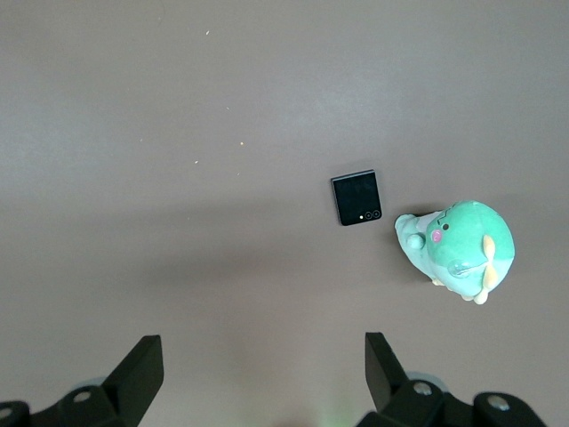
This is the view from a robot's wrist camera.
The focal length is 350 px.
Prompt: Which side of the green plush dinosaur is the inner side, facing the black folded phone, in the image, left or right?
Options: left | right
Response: left

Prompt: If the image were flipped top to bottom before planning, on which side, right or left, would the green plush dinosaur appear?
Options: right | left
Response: right

